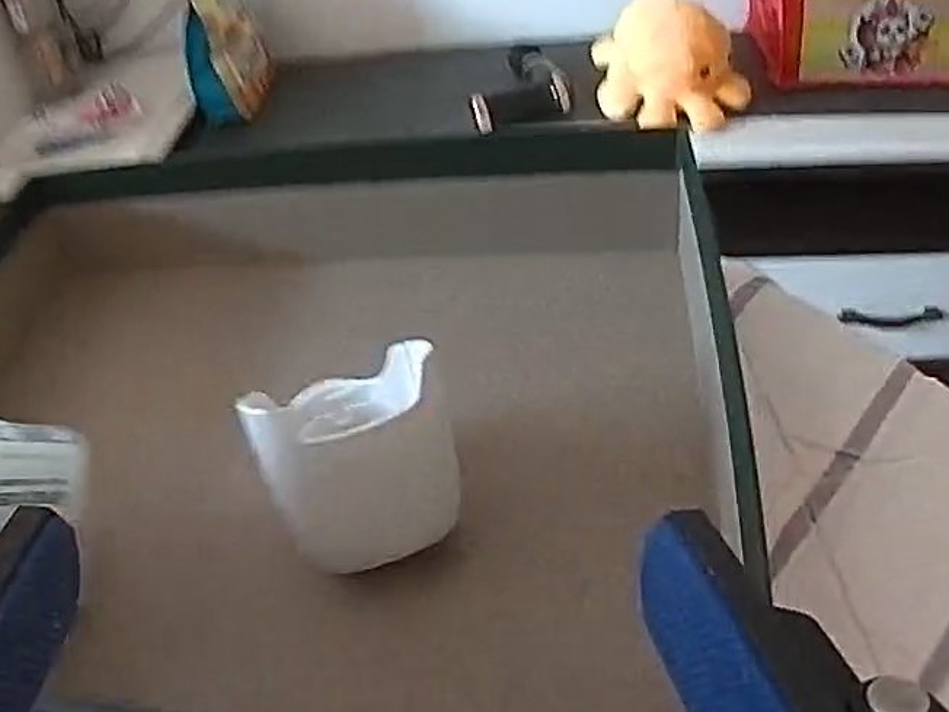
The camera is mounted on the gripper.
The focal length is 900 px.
If this photo were printed on thin paper and viewed from the back against a light, which side would the red crate seen at (827, 31) be on, right or left?

left

To hold on to the red crate seen at (827, 31) for as long as possible while panning, which way should the camera go, right or left?

right

